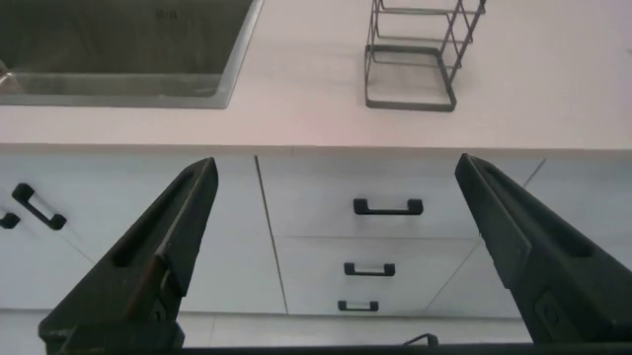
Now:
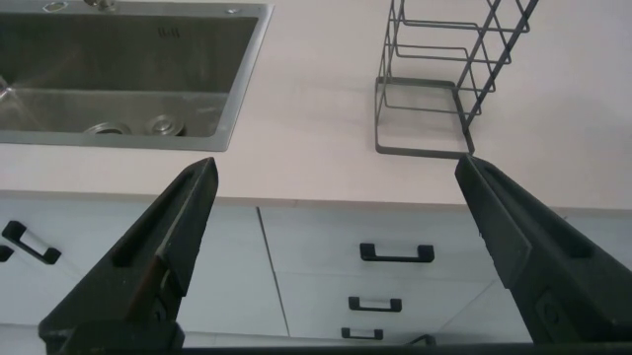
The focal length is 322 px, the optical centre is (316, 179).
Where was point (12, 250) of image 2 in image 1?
[18, 218]
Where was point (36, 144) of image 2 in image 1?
[42, 106]
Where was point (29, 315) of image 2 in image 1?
[31, 297]
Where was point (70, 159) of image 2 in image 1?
[77, 118]
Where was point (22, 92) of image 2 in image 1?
[21, 76]
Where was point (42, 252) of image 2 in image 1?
[49, 217]
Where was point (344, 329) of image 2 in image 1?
[340, 303]
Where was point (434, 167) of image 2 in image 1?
[421, 118]
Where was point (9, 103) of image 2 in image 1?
[8, 86]
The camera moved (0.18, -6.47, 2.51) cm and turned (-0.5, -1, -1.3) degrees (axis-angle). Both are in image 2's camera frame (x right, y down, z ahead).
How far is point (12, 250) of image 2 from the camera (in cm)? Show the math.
In image 1: (18, 218)
Lens distortion: too large to triangulate
Depth by eye ≈ 48.4 cm
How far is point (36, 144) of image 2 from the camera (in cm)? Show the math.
In image 1: (42, 106)
Lens distortion: too large to triangulate
Depth by eye ≈ 40.3 cm
